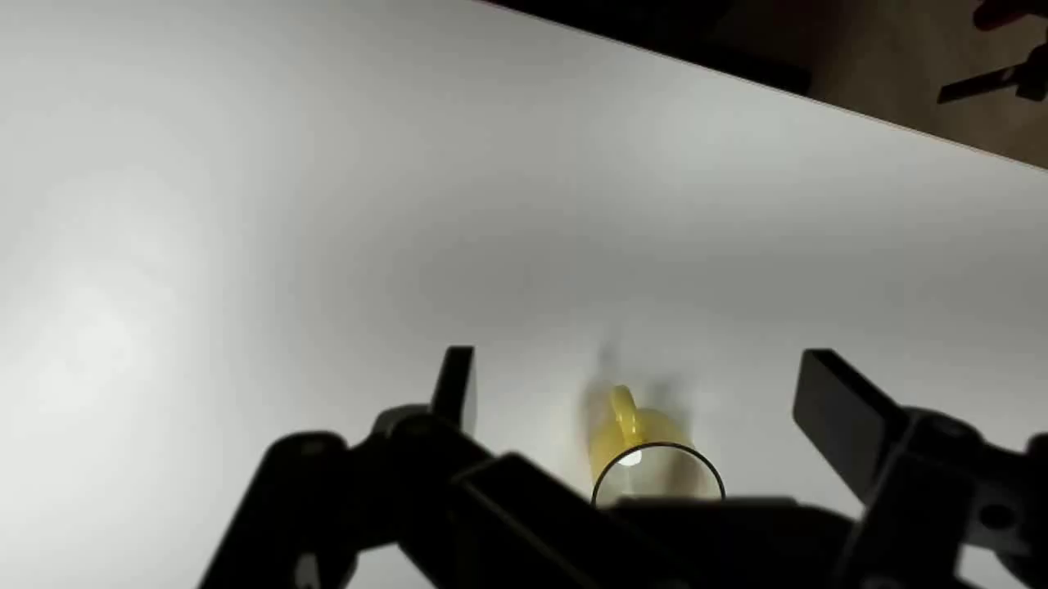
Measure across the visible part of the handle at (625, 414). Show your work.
Real size ≈ 4.5 cm
Opposite edges: (616, 385), (636, 444)
Size in the image = √((636 - 616)² + (444 - 385)²) = 62 px
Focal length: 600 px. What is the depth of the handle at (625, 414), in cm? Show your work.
Distance from the camera = focal length · real size / size in the image = 600 · 4.5 / 62 = 43.5 cm
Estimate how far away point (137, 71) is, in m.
0.467
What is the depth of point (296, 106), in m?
0.468
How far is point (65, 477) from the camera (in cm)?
53.7
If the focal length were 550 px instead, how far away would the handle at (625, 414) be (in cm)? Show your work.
Distance from the camera = focal length · real size / size in the image = 550 · 4.5 / 62 = 39.9 cm
